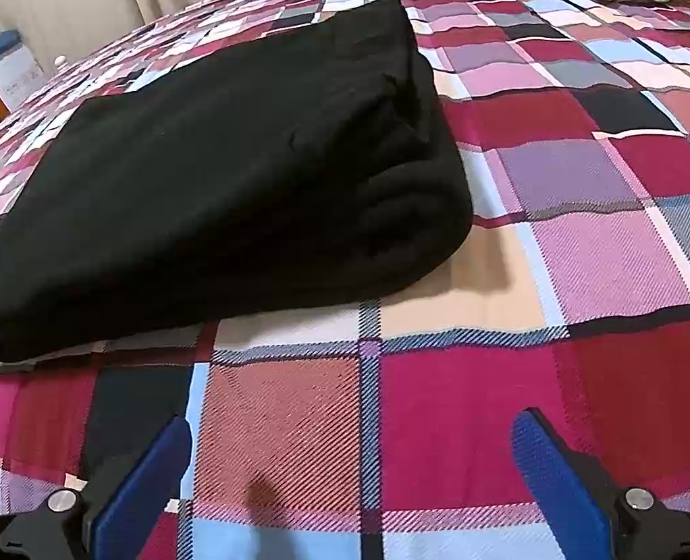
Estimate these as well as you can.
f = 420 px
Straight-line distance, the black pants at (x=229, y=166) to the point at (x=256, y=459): 0.105 metres.
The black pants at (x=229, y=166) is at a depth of 0.149 metres.
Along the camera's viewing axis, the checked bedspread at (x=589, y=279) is 0.136 metres out.
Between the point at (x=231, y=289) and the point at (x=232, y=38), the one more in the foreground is the point at (x=231, y=289).
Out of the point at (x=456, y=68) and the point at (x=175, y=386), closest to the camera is the point at (x=175, y=386).
